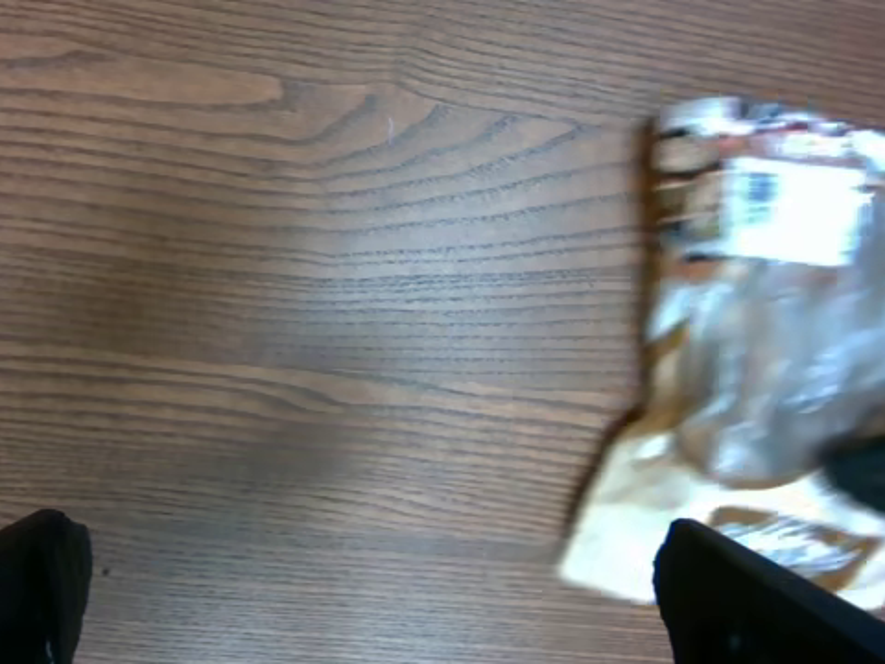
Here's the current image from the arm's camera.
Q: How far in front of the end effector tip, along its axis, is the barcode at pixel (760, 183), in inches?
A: around 8.2 in
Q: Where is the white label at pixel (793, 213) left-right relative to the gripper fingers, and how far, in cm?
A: 20.0 cm right
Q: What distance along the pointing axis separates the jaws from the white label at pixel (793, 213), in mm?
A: around 205 mm
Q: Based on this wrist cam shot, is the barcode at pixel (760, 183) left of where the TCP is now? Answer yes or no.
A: no
